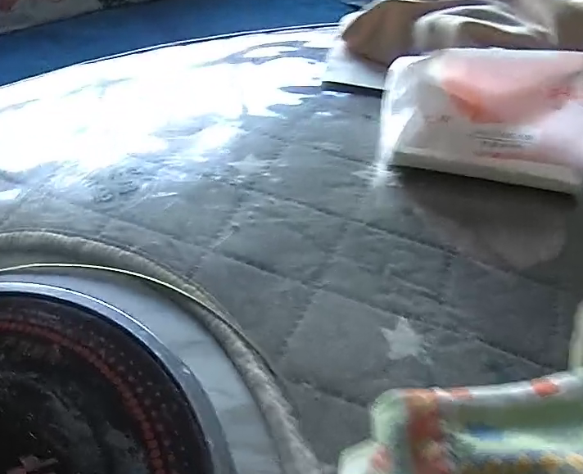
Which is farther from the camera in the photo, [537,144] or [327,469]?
[537,144]

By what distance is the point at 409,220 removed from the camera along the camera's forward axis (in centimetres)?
31.6

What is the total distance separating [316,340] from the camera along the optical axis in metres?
0.252

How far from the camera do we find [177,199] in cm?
32.1

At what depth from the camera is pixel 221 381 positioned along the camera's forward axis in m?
0.239

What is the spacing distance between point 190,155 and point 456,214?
0.510 feet

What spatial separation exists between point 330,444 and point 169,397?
67 mm

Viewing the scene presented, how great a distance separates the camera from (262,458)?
21.2 centimetres

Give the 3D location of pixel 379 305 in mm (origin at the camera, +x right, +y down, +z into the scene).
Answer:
(39, 30, 269)

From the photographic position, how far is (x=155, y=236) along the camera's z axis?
0.986 ft

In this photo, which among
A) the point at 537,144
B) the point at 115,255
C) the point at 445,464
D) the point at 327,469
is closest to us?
the point at 445,464

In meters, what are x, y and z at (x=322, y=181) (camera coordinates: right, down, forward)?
(0.017, -0.031, 0.339)

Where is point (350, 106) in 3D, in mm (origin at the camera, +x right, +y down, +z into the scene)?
(39, -90, 407)

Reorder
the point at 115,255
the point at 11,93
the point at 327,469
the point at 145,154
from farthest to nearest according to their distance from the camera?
the point at 11,93 > the point at 145,154 > the point at 115,255 > the point at 327,469

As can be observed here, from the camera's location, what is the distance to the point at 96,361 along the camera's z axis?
24.5cm

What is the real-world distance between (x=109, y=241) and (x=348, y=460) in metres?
0.164

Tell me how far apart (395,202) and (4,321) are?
20.8 cm

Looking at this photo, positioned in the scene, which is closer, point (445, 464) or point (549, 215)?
point (445, 464)

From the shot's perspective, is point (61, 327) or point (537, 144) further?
point (537, 144)

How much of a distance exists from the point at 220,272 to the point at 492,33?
286 millimetres

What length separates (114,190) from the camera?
328mm

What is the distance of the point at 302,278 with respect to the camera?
28.0 centimetres

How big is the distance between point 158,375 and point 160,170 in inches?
5.51
